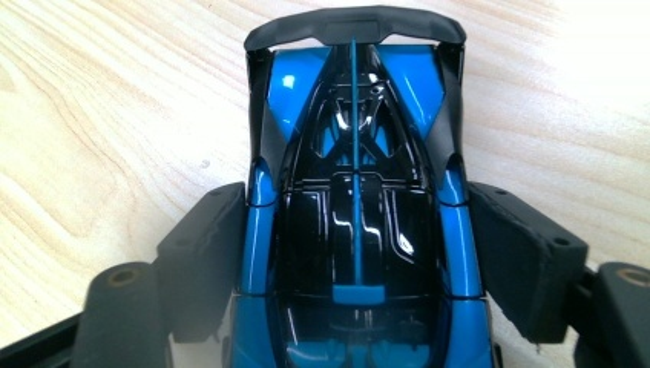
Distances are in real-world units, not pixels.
The segment joining pixel (373, 111) and pixel (196, 22) has a length of 11.9 cm.
Pixel (498, 52) lies at roughly 13.6 cm from the camera.
Looking through the camera, pixel (468, 19) is about 14.5 cm away.
The distance from the camera to pixel (373, 111) is 8.5 cm.
In this image, the depth of pixel (417, 246) is roughly 7.8 cm.
Pixel (51, 184) sits 13.0 cm from the camera.
The direct distance between pixel (51, 184) and pixel (498, 52) works out to 18.7 cm.
The picture puts pixel (143, 59) at a depth of 15.2 cm.
